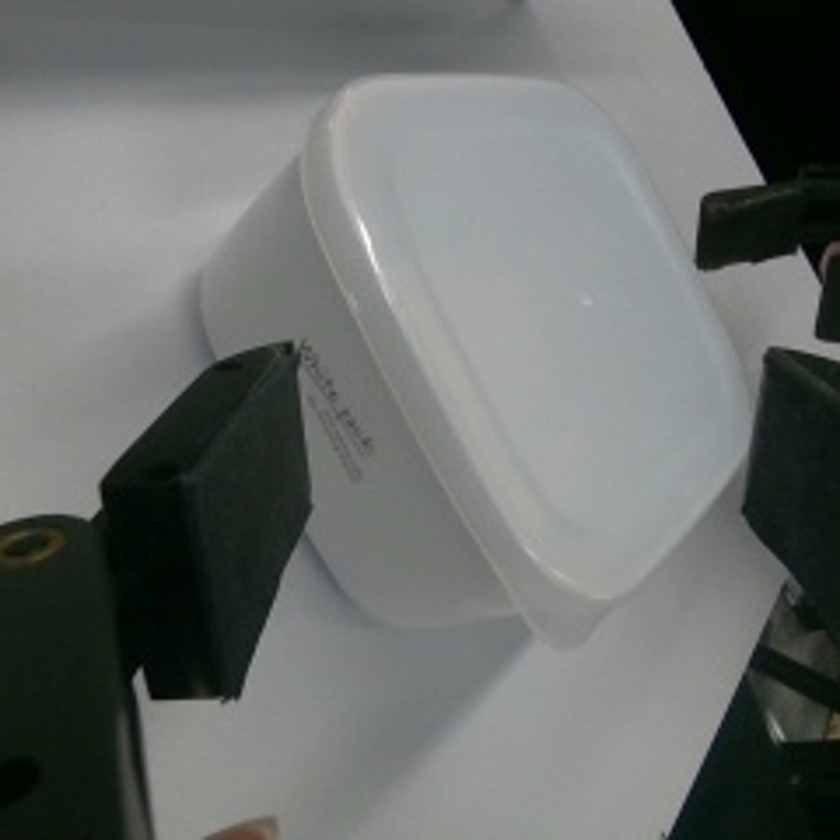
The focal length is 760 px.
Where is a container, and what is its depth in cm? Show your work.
Pixel: (456, 253)
Opposite edges: (346, 88), (607, 611)
Size in pixels = √((607 − 346)² + (611 − 88)²) = 585 px
Actual size ≈ 10.7 cm
Depth = focal length × actual size / size in pixels = 760 × 10.7 / 585 = 13.9 cm
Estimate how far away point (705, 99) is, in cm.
50.8
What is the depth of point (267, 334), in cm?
15.4
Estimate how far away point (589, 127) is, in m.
0.203
